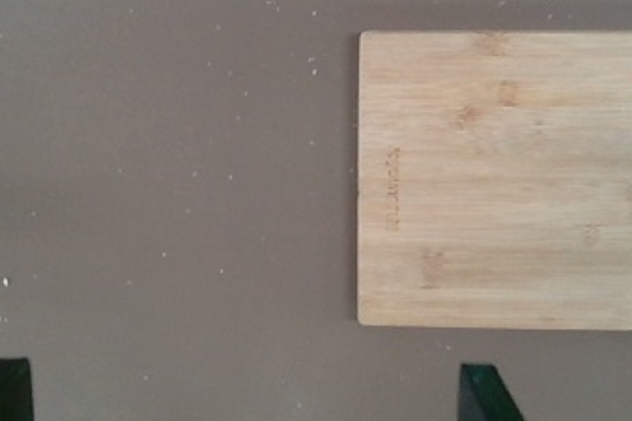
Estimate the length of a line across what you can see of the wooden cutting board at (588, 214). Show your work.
Actual size ≈ 23.6 cm
Endpoints: (588, 32), (588, 328)
Apparent size = 328 - 32 = 296 px
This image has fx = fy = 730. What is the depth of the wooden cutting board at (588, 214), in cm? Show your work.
Distance = focal length × actual size / apparent size = 730 × 23.6 / 296 = 58.2 cm
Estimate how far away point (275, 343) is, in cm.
61.3
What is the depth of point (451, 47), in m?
0.53
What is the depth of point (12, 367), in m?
0.14
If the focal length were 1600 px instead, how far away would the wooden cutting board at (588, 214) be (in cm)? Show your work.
Distance = focal length × actual size / apparent size = 1600 × 23.6 / 296 = 127.6 cm
